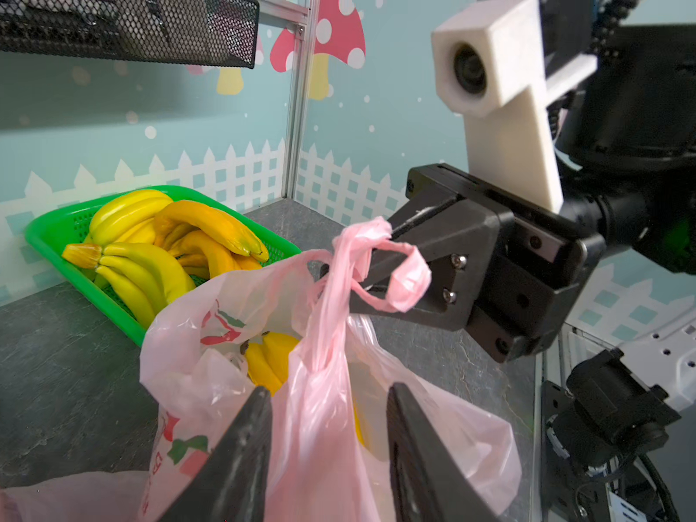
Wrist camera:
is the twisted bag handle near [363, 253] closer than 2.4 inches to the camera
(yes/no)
No.

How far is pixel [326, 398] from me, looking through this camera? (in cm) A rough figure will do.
11 centimeters.

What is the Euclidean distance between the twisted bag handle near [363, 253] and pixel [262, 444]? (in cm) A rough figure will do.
7 centimeters.

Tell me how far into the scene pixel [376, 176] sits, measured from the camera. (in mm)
774 millimeters.

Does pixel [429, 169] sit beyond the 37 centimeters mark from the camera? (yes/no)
No.

